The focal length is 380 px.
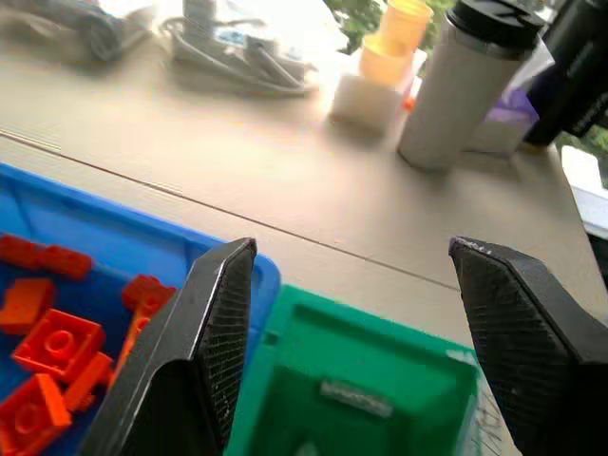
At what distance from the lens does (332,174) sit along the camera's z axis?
37.6 cm

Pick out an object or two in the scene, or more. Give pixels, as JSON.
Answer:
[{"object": "green bin", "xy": [381, 381]}]

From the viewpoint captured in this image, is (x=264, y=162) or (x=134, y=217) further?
(x=264, y=162)

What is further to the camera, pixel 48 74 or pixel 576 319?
pixel 48 74

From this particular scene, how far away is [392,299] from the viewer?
11.26 inches

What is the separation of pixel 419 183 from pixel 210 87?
26.0 cm

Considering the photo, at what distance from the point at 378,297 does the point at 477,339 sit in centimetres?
20.1

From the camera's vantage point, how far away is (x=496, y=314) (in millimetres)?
77

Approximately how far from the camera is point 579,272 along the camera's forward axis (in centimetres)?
36.3

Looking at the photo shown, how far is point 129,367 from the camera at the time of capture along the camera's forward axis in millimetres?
56

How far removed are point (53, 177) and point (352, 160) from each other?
0.28 metres

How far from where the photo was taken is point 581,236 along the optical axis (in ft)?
1.32

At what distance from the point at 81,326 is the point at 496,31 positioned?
36.9 cm

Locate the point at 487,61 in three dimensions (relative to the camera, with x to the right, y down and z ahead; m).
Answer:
(0.162, -0.143, 0.319)

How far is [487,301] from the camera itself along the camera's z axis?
81 millimetres

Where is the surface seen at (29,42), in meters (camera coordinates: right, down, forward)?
(-0.301, -0.207, 0.413)

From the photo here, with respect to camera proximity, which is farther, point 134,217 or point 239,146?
point 239,146

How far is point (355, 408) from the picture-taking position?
0.21 meters
